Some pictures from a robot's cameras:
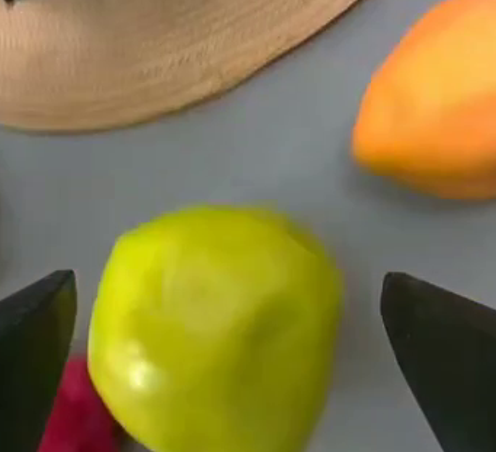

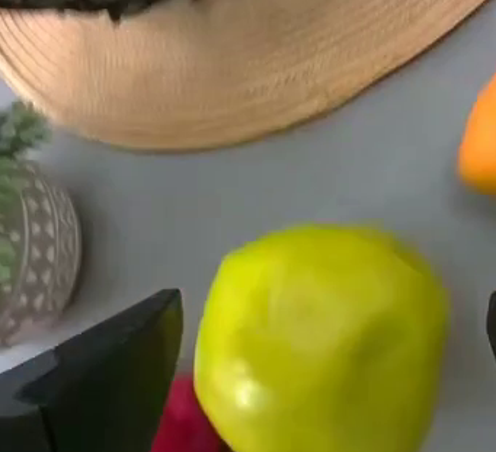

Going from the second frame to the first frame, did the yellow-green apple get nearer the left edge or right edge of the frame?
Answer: left edge
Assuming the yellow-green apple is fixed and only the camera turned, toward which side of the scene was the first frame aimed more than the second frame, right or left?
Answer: right
